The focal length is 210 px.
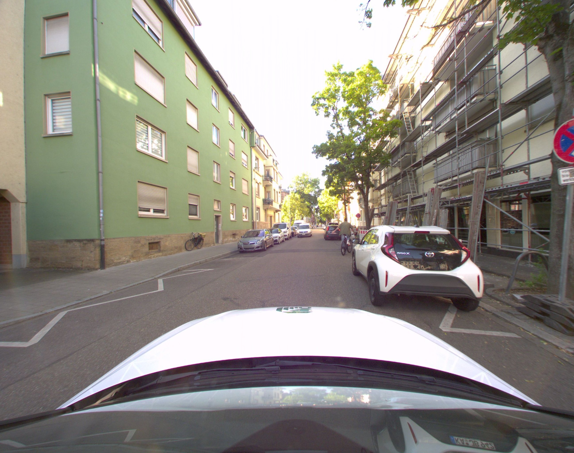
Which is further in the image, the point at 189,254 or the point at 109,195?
the point at 189,254

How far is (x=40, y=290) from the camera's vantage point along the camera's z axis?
5604mm

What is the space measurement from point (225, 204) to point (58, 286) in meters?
13.1

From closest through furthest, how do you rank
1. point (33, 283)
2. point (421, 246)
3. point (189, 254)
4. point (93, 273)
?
point (421, 246), point (33, 283), point (93, 273), point (189, 254)

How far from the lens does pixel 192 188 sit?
546 inches

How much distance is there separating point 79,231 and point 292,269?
8.00 m

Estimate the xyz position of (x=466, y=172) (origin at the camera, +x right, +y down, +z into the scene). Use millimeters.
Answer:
(8382, -2499, 10286)

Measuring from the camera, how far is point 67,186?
800 cm

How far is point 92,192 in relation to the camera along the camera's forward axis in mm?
7877

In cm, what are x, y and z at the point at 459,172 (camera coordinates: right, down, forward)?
(739, -228, 943)

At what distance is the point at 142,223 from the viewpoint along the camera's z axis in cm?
993

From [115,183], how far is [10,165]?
3239 mm

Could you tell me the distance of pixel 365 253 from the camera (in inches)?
193

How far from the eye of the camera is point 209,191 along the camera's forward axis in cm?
1592

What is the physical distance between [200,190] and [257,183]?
14412mm

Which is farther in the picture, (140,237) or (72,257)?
(140,237)

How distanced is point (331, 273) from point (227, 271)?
12.1ft

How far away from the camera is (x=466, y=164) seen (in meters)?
8.92

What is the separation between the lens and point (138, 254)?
9.61 m

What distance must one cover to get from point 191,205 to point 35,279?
26.8 feet

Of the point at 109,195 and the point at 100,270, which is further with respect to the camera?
the point at 109,195

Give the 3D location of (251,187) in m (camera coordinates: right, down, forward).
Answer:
(-4.69, -4.46, 25.77)

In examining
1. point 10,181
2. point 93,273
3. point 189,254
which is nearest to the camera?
point 93,273
